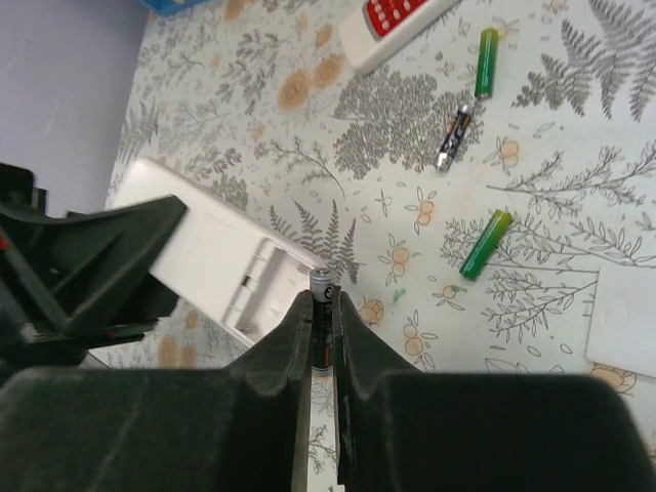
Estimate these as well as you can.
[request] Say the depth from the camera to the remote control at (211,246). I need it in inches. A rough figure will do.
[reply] Estimated at 8 inches.
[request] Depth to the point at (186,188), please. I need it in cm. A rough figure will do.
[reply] Its depth is about 21 centimetres.
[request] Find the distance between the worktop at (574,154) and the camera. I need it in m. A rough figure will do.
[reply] Maybe 0.22 metres.
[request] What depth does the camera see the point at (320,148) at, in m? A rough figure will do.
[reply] Looks like 0.34 metres.
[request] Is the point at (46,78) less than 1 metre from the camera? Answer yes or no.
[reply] Yes.
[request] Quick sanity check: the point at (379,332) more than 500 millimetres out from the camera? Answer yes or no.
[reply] No.
